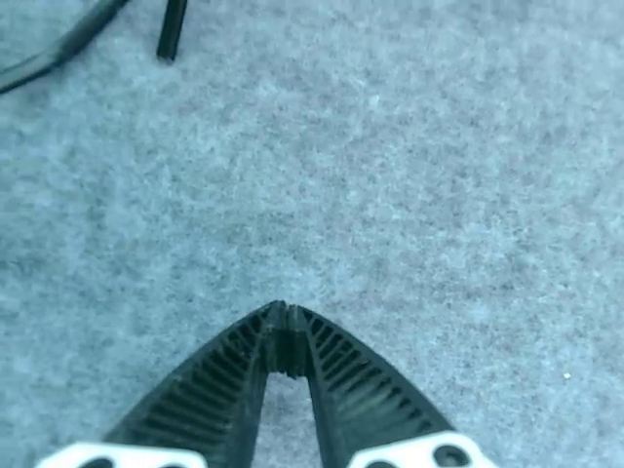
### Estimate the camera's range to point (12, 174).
Point (12, 174) sits about 0.12 m away.

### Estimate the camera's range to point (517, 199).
Point (517, 199) sits about 0.14 m away.

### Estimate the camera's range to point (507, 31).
Point (507, 31) sits about 0.15 m away.

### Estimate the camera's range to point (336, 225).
Point (336, 225) sits about 0.13 m away.

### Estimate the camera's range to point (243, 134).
Point (243, 134) sits about 0.13 m away.

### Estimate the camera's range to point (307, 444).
Point (307, 444) sits about 0.13 m away.

